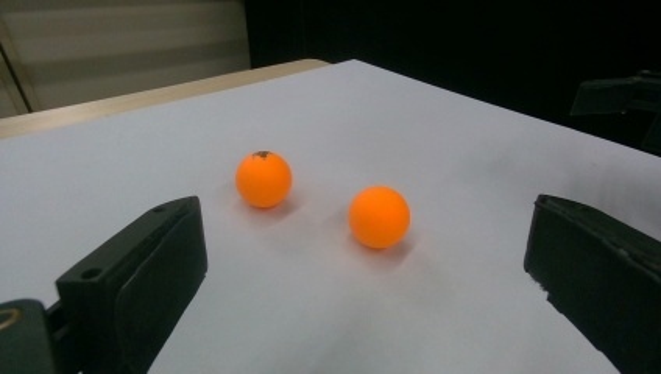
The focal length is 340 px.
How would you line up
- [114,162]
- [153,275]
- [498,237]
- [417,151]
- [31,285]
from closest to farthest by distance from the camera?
[153,275]
[31,285]
[498,237]
[114,162]
[417,151]

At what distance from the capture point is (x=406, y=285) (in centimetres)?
20.4

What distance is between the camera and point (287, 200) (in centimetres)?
26.1

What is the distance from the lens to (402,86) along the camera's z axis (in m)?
0.50

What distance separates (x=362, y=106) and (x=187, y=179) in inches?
9.34

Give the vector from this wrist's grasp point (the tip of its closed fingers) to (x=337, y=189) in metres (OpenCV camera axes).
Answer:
(-0.004, -0.006, 0.165)

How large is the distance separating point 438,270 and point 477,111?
304 millimetres

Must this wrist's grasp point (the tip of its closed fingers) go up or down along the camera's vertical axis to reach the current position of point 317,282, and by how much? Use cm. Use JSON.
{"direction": "down", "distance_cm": 4.9}

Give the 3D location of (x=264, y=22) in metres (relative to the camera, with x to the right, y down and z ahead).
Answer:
(-0.259, -0.642, 1.313)

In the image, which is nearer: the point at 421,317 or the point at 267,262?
the point at 421,317

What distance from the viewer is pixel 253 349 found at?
164 mm

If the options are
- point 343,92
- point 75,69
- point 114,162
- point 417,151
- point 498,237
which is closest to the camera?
point 498,237

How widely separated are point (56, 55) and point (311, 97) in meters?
1.22

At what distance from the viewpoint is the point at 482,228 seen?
25.5 centimetres

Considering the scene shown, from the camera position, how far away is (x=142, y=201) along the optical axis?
24.3 cm

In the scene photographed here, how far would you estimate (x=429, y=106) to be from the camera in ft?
1.46

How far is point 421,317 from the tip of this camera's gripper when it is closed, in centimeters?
10.7

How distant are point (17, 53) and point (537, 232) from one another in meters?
1.52

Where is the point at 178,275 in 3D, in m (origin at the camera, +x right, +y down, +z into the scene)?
(-0.034, 0.019, 0.075)

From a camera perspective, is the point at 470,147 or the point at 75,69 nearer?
the point at 470,147

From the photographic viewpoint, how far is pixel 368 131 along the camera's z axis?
1.210 ft

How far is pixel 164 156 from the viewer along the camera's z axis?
29.2cm

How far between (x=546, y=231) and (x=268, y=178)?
6.92 inches

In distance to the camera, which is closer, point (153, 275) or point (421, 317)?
point (153, 275)

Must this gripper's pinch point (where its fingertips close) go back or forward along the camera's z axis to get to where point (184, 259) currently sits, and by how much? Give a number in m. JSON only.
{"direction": "back", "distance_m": 0.037}

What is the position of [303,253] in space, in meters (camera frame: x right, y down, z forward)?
(-0.018, 0.043, 0.218)

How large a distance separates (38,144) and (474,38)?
0.86 metres
